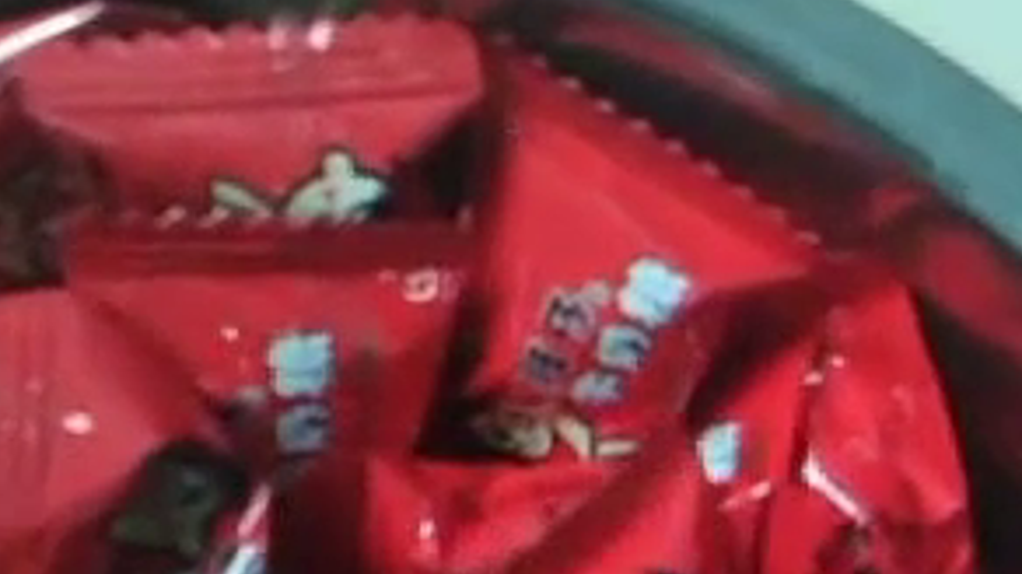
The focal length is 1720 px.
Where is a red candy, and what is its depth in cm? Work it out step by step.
Position in the image: (295, 124)
Edges: (68, 143), (462, 112)
Size in the image = sqrt((462 - 68)^2 + (143 - 112)^2) = 395 px
True size ≈ 2.7 cm
Distance = focal length * true size / size in the image = 1720 * 2.7 / 395 = 11.8 cm
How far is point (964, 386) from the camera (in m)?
0.139
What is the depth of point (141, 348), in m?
0.119
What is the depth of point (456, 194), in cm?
12.8
